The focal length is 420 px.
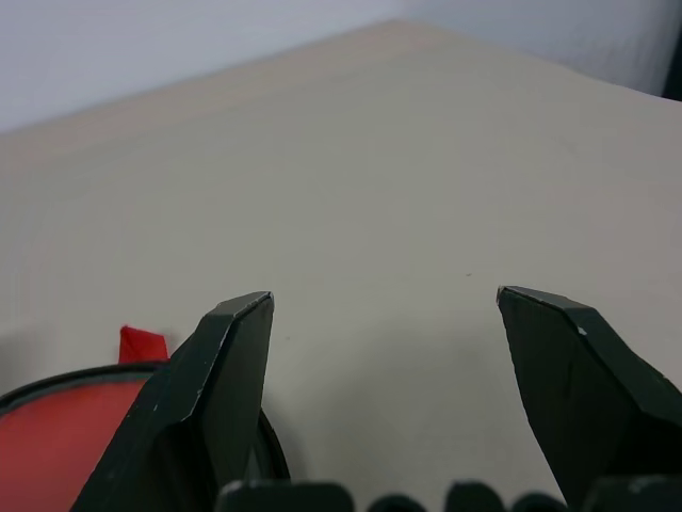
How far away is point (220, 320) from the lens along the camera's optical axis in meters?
0.076

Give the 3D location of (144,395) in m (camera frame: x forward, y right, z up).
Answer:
(0.062, -0.028, -0.021)

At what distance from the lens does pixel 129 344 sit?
0.197 m

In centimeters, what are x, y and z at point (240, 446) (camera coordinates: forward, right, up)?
(7.3, -1.7, -3.3)

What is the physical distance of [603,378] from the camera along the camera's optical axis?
0.065 meters

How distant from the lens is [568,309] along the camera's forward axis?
7.6cm

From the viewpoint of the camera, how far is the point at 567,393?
2.91 inches

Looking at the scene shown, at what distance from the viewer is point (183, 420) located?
5.8cm

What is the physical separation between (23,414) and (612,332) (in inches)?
8.06

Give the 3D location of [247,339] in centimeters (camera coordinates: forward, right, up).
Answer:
(7.9, -1.7, -1.6)

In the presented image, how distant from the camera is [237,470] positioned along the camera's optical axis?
7.0 cm

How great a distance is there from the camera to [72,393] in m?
0.172

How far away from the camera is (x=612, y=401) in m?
0.063
